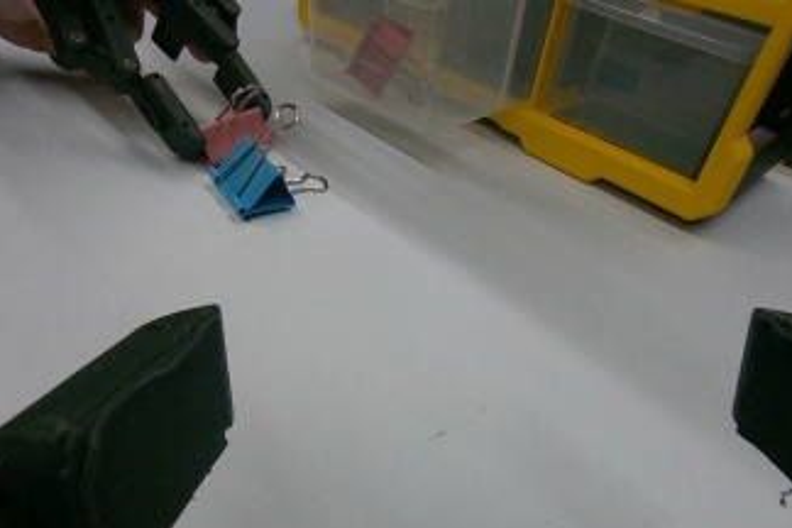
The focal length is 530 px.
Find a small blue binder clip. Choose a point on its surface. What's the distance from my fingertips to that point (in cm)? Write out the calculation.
Where the fingertips would meet: pixel (478, 323), depth ~ 11.2 cm
Small blue binder clip: pixel (248, 177), depth ~ 25.2 cm
Ahead = object depth - fingertip depth = 25.2 - 11.2 = 14.0 cm
Right of the fingertips ~ -9.9 cm
Down from the fingertips ~ -6.1 cm
Distance = sqrt(ahead**2 + right**2 + down**2) = sqrt(14.0**2 + (-9.9)**2 + (-6.1)**2) = 18.2 cm
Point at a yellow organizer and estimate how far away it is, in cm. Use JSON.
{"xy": [656, 74], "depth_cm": 29.2}
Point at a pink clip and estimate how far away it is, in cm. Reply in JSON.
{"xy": [385, 42], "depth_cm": 29.5}
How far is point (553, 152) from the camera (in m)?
0.340
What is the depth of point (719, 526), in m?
0.161
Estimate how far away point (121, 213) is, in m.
0.238
